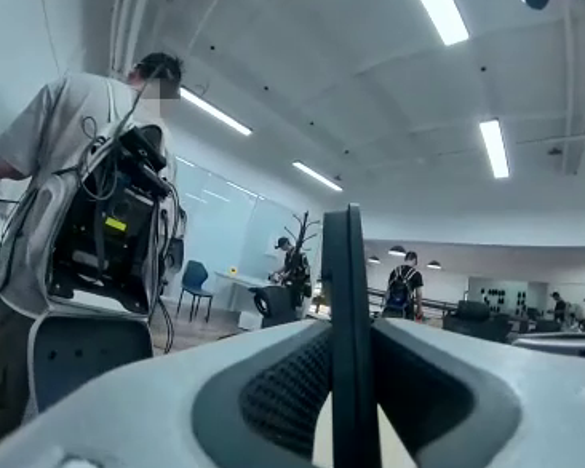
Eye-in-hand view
* **the spot at (413,166) vs the spot at (569,131) farther:** the spot at (413,166)
* **spatial distance the spot at (393,186) to the spot at (392,19):** 3.64 m
* **proximity winner the spot at (183,313) vs the spot at (392,19):** the spot at (392,19)
* **depth reading for the spot at (393,186):** 4.97 m
